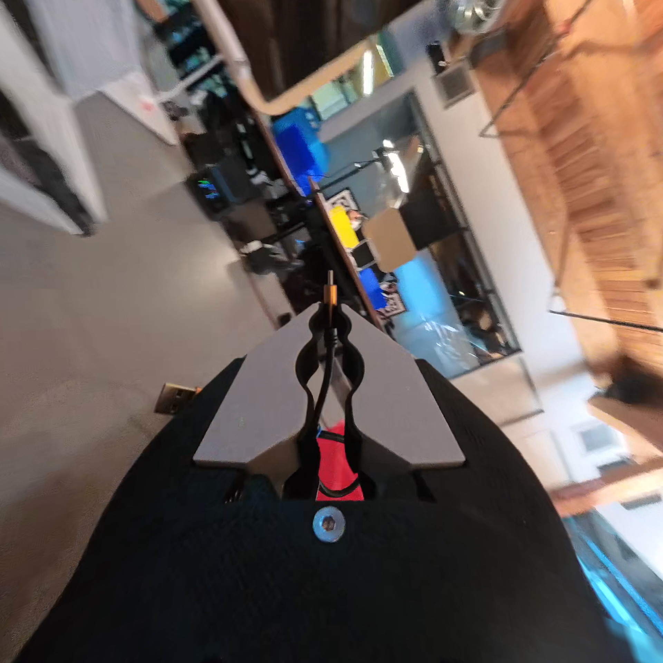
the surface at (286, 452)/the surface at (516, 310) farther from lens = the surface at (516, 310)
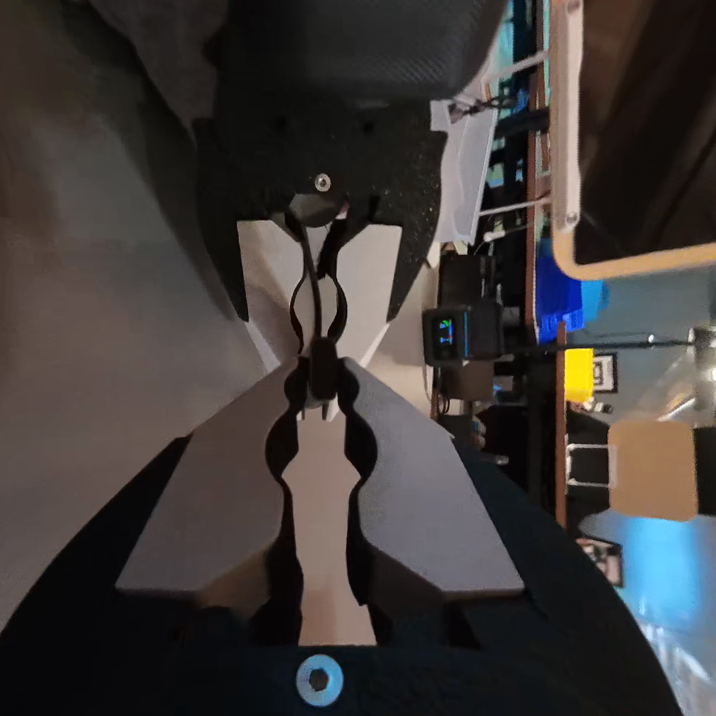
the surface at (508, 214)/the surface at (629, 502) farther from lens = the surface at (508, 214)
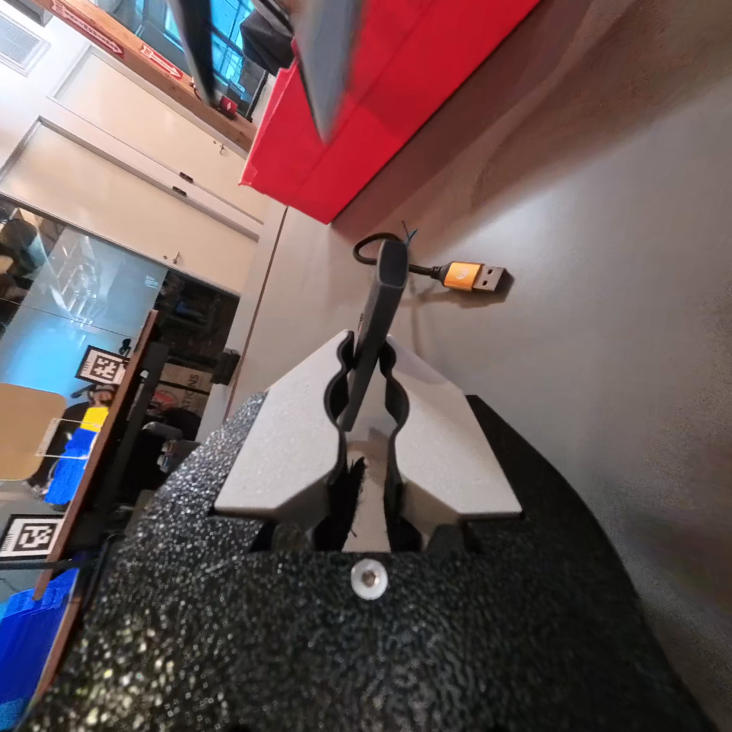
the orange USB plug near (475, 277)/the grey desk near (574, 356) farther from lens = the orange USB plug
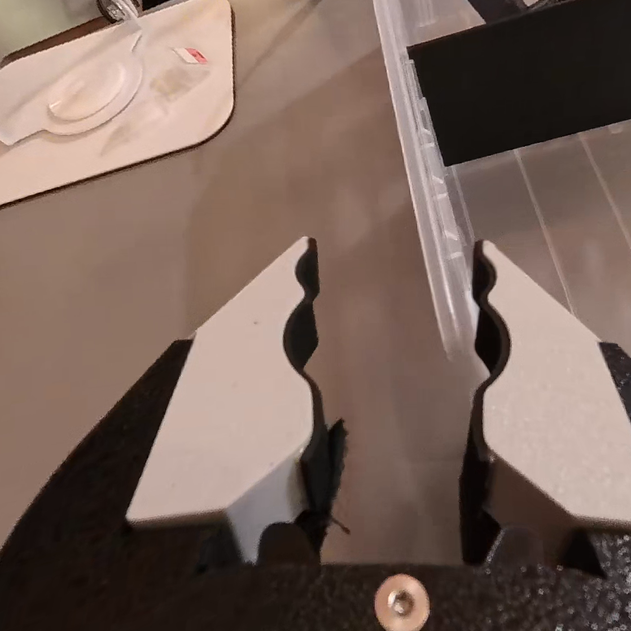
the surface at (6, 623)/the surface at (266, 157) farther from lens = the surface at (266, 157)
